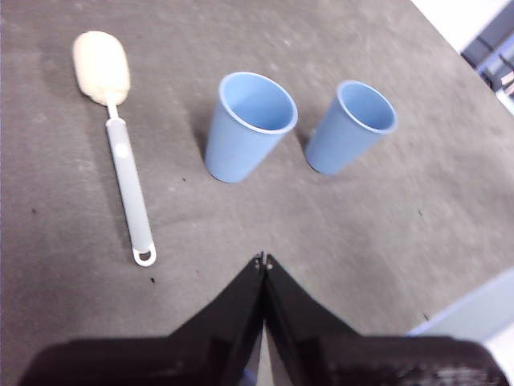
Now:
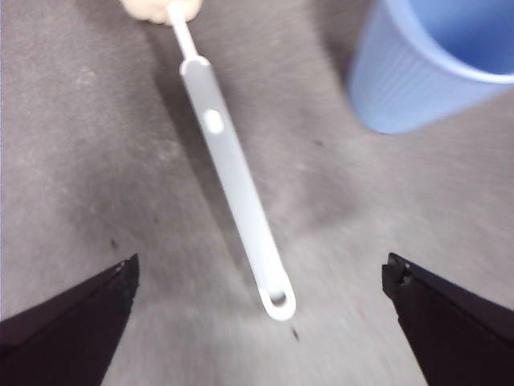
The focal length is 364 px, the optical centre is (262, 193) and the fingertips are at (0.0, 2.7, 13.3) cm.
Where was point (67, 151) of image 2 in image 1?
[15, 154]
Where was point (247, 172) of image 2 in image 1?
[138, 183]
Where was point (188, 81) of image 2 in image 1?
[110, 129]
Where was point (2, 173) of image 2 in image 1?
out of view
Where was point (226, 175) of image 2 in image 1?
[124, 180]
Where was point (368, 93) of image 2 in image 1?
[213, 150]
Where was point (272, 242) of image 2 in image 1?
[147, 222]
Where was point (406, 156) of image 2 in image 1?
[234, 194]
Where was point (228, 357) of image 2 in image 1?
[103, 288]
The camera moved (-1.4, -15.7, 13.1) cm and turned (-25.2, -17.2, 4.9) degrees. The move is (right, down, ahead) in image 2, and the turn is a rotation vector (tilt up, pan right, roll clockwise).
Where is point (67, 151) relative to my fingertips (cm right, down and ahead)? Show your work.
Same point in image 1: (15, 154)
Lens distortion: small
With the camera's turn undone = (15, 154) rotated by (25.2, 17.2, -4.9) degrees = (122, 10)
Parallax in y = 10 - 151 = -141 px
Pixels from centre = 10 - 193 = -183 px
Depth = (focal length · move down - pixels from centre · move ahead) / parallax = (364 · (-15.7) - (-183) · 13.1) / (-141) = (-5714.8 - (-2397.3)) / (-141) = -3317.5 / (-141) = 23.5 cm
Right of the camera = (x - centre x) · depth / focal length = (67 - 262) · 23.5 / 364 = -12.6 cm
Down from the camera = (y - centre y) · depth / focal length = (151 - 193) · 23.5 / 364 = -2.7 cm
Offset = (right, down, depth) - fingertips = (-12.6, -2.7, 23.5) - (0.0, 2.7, 13.3) = (-12.6, -5.4, 10.2) cm
Between the fingers? no
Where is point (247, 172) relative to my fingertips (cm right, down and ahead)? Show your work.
Same point in image 1: (138, 183)
Lens distortion: small
With the camera's turn undone = (138, 183) rotated by (25.2, 17.2, -4.9) degrees = (239, 21)
Parallax in y = 21 - 172 = -151 px
Pixels from centre = 21 - 193 = -172 px
Depth = (focal length · move down - pixels from centre · move ahead) / parallax = (364 · (-15.7) - (-172) · 13.1) / (-151) = (-5714.8 - (-2253.2)) / (-151) = -3461.6 / (-151) = 22.9 cm
Right of the camera = (x - centre x) · depth / focal length = (247 - 262) · 22.9 / 364 = -0.9 cm
Down from the camera = (y - centre y) · depth / focal length = (172 - 193) · 22.9 / 364 = -1.3 cm
Offset = (right, down, depth) - fingertips = (-0.9, -1.3, 22.9) - (0.0, 2.7, 13.3) = (-0.9, -4.0, 9.6) cm
Between the fingers? no
